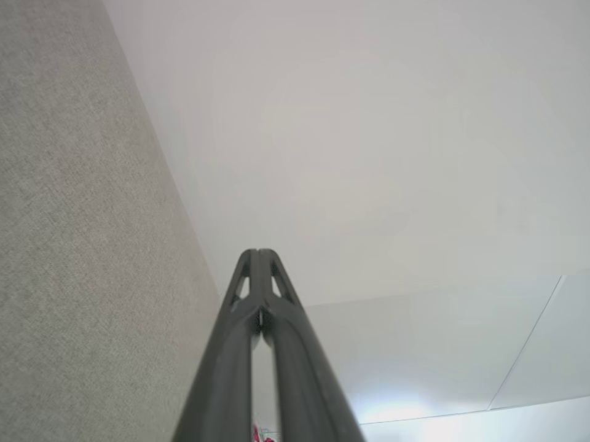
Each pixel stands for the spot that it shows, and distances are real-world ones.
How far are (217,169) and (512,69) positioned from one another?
524 millimetres

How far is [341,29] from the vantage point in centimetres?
46.3

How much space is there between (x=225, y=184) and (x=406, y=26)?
0.419 m

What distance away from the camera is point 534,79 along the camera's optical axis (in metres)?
0.483

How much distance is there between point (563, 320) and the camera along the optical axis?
0.902 metres

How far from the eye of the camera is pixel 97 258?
209 mm

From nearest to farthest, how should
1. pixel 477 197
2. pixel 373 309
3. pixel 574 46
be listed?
pixel 574 46 < pixel 477 197 < pixel 373 309

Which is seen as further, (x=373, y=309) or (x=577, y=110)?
(x=373, y=309)

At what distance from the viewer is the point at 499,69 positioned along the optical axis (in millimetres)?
475

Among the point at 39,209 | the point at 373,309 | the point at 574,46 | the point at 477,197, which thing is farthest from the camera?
the point at 373,309

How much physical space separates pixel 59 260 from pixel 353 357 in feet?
3.264

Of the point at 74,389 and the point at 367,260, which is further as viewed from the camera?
the point at 367,260

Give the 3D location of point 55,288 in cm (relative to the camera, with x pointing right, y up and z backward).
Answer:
(-14.6, -4.2, -16.7)

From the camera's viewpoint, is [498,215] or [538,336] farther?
[538,336]

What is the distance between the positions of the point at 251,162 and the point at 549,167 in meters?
0.547

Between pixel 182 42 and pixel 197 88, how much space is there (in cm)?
7.7

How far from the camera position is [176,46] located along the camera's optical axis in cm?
46.9

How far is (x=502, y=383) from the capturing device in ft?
3.609

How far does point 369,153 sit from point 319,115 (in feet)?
0.395

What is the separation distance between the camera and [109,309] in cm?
21.5

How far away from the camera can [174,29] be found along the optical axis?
45.5cm

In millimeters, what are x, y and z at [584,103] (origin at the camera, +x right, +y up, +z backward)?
(461, 188, -503)

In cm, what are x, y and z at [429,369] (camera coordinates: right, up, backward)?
(44.1, -49.3, -105.2)
